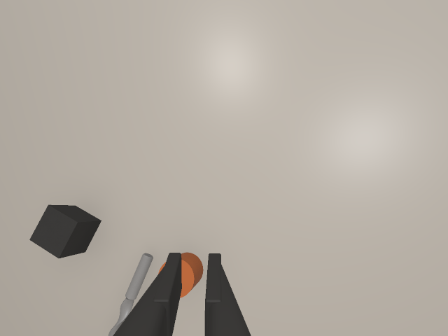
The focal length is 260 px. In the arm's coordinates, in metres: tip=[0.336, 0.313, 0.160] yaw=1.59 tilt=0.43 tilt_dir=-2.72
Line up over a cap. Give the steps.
Cap: pixel (189, 271)
Spot straight below the gripper: (224, 245)
Offset right in the picture ≈ -0.021 m
Offset up in the picture ≈ -0.016 m
Picture right, in the arm's axes = (cos(yaw), sin(yaw)) = (cos(1.59), sin(1.59)) = (-0.019, 1.000)
Picture up, in the arm's axes = (-sin(yaw), cos(yaw)) = (-1.000, -0.019)
Move = offset right × picture right + offset up × picture up = -0.021 × (-0.019, 1.000) + (-0.016) × (-1.000, -0.019) = (0.016, -0.021) m
New position = tip + move = (0.336, 0.313) + (0.016, -0.021) = (0.352, 0.292) m
Distance to move = √(0.016² + (-0.021)²) = 0.026 m
Lined up already (within 0.02 m)? 0.026 ≥ 0.02, so no
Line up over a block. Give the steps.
Block: pixel (65, 230)
Spot straight below the gripper: (224, 245)
Offset right in the picture ≈ -0.124 m
Offset up in the picture ≈ 0.011 m
Picture right, in the arm's axes = (cos(yaw), sin(yaw)) = (cos(1.59), sin(1.59)) = (-0.019, 1.000)
Picture up, in the arm's axes = (-sin(yaw), cos(yaw)) = (-1.000, -0.019)
Move = offset right × picture right + offset up × picture up = -0.124 × (-0.019, 1.000) + 0.011 × (-1.000, -0.019) = (-0.009, -0.124) m
New position = tip + move = (0.336, 0.313) + (-0.009, -0.124) = (0.327, 0.189) m
Distance to move = √((-0.009)² + (-0.124)²) = 0.124 m
Lined up already (within 0.02 m)? 0.124 ≥ 0.02, so no
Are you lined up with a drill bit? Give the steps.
Drill bit: pixel (133, 290)
Spot straight below the gripper: (224, 245)
Offset right in the picture ≈ -0.074 m
Offset up in the picture ≈ -0.037 m
Picture right, in the arm's axes = (cos(yaw), sin(yaw)) = (cos(1.59), sin(1.59)) = (-0.019, 1.000)
Picture up, in the arm's axes = (-sin(yaw), cos(yaw)) = (-1.000, -0.019)
Move = offset right × picture right + offset up × picture up = -0.074 × (-0.019, 1.000) + (-0.037) × (-1.000, -0.019) = (0.038, -0.073) m
New position = tip + move = (0.336, 0.313) + (0.038, -0.073) = (0.374, 0.240) m
Distance to move = √(0.038² + (-0.073)²) = 0.082 m
Lined up (within 0.02 m)? 0.082 ≥ 0.02, so no
